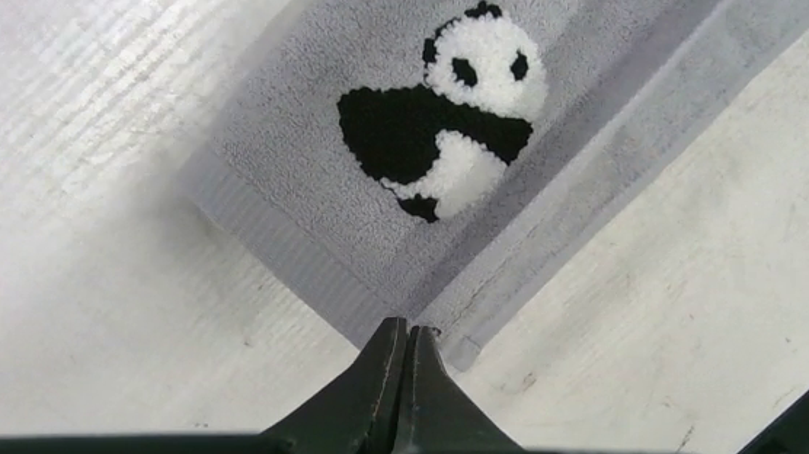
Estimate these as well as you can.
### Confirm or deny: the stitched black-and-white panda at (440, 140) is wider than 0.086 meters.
No

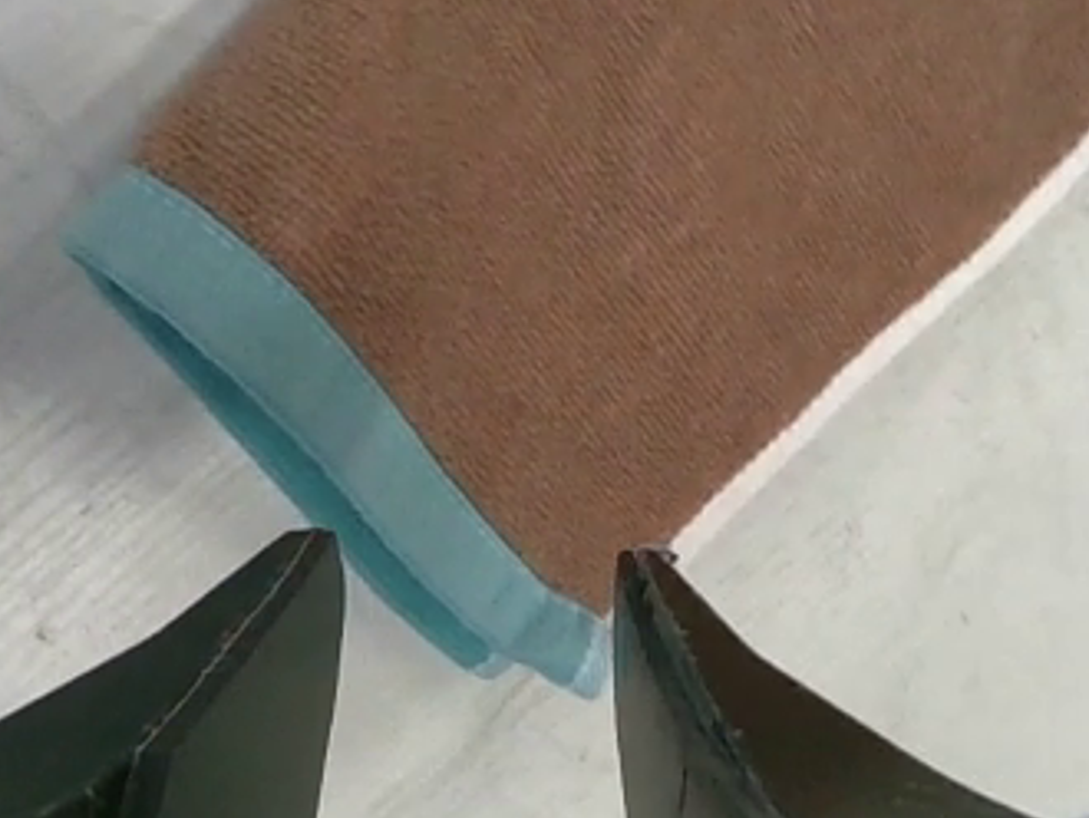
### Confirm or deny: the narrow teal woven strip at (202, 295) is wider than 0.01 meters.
Yes

